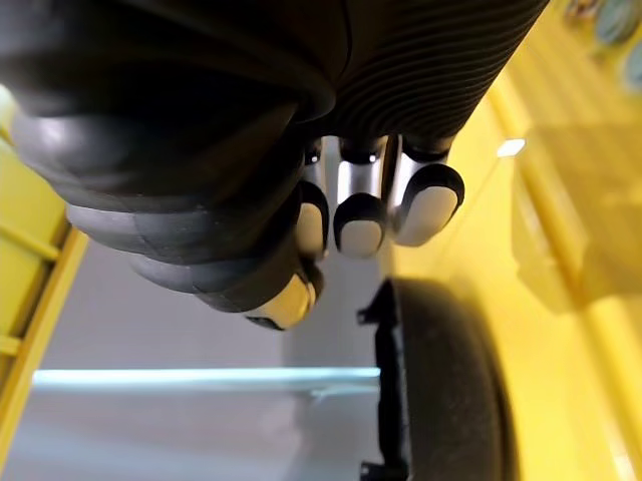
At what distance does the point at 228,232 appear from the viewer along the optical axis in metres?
0.065

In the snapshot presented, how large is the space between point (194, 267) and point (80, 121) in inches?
1.48

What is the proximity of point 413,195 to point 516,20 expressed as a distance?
58mm

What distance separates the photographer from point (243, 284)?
79 mm

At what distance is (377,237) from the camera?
5.05 inches

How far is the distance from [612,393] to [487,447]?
0.078m

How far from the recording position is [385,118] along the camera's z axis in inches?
3.44

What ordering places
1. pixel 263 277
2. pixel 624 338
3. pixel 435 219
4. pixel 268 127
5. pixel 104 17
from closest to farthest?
pixel 104 17
pixel 268 127
pixel 263 277
pixel 435 219
pixel 624 338

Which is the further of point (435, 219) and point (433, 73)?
point (435, 219)

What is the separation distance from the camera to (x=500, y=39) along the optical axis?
6.5 cm

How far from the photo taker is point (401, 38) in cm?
6.2

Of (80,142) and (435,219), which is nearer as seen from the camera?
(80,142)

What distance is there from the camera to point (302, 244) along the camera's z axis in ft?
0.365

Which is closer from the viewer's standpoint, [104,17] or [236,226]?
[104,17]

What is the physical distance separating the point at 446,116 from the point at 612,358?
0.192 meters

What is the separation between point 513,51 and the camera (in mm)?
73

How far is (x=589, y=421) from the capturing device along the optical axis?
181 millimetres

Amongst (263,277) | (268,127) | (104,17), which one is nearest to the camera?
(104,17)

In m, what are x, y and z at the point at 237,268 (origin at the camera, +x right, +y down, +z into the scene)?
(-0.019, 0.004, 0.076)

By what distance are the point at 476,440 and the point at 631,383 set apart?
0.296ft

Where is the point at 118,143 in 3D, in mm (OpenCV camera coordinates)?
(-28, -16, 44)

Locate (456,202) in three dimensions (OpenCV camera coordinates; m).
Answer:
(0.055, -0.019, 0.116)
